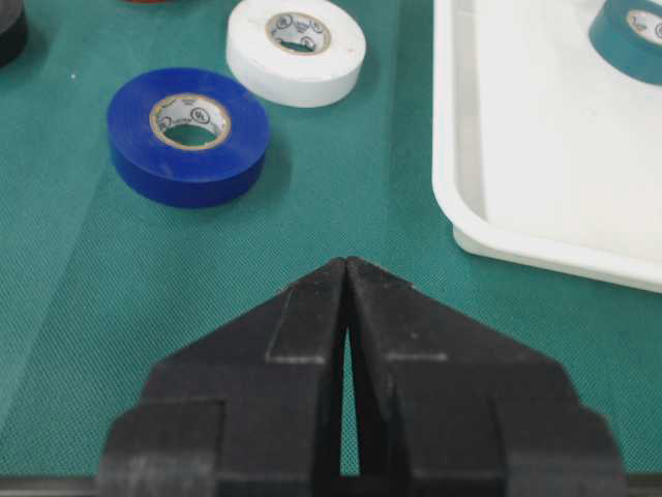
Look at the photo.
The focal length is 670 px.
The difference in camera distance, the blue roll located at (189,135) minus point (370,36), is -7 cm.
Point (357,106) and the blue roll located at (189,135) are 9 cm apart.
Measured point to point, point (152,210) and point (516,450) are 25 cm apart.
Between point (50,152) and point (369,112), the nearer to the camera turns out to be point (50,152).
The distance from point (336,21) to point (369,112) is 6 cm.
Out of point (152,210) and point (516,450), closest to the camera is point (516,450).
